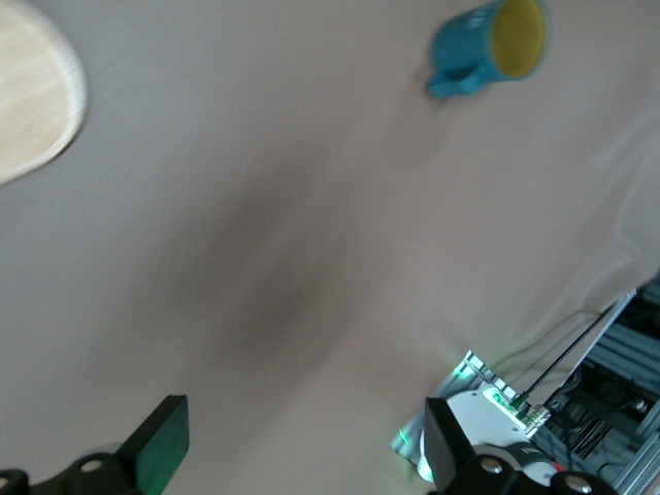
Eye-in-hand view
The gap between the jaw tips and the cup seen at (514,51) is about 434 millimeters.
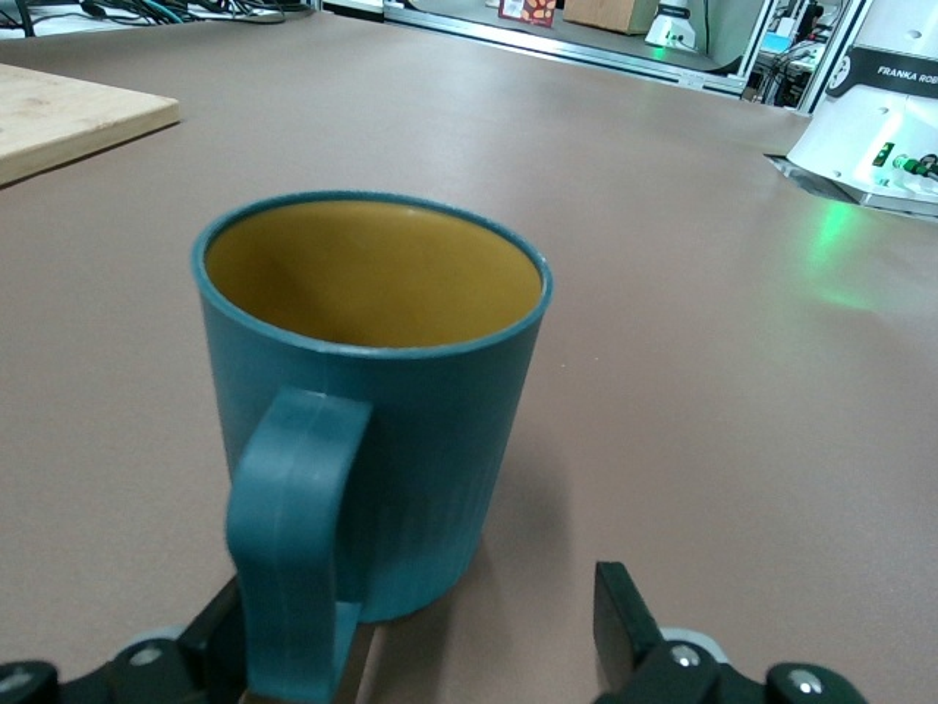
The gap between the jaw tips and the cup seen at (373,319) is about 78 millimeters.
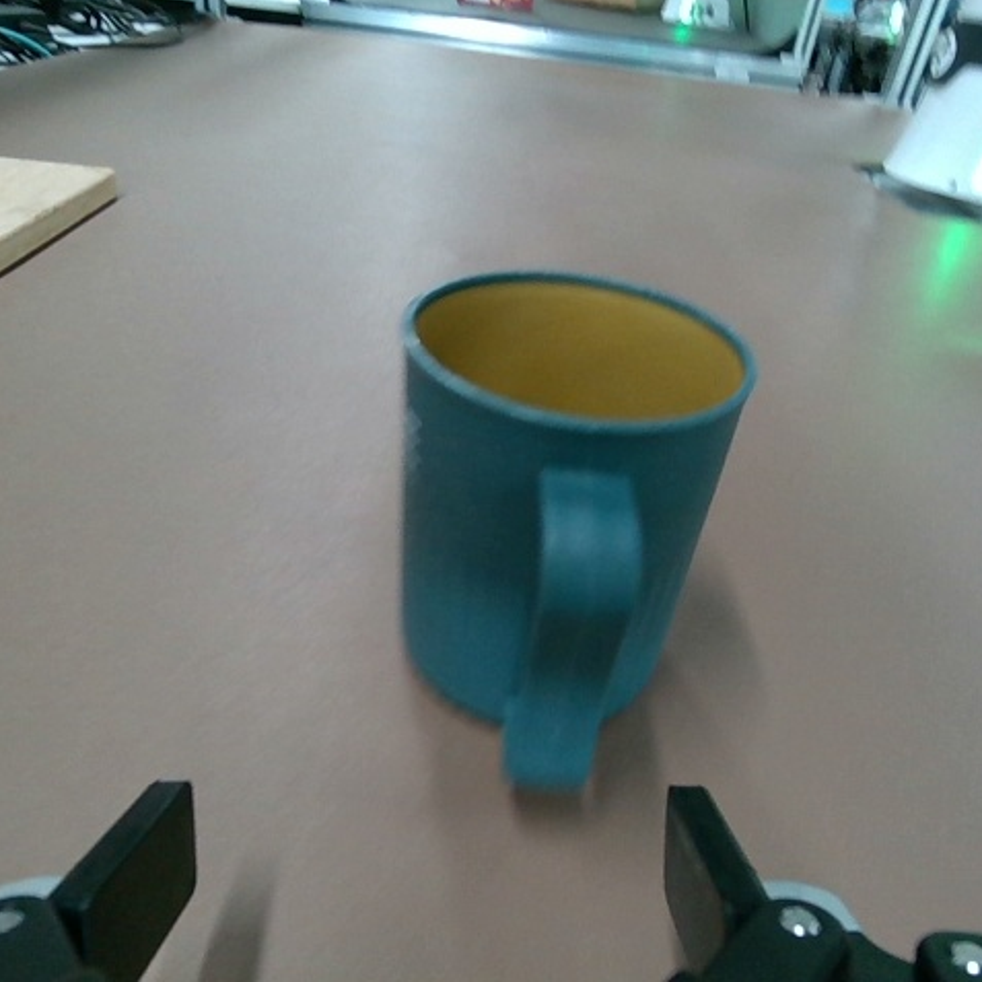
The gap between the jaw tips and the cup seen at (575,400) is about 115 millimeters.
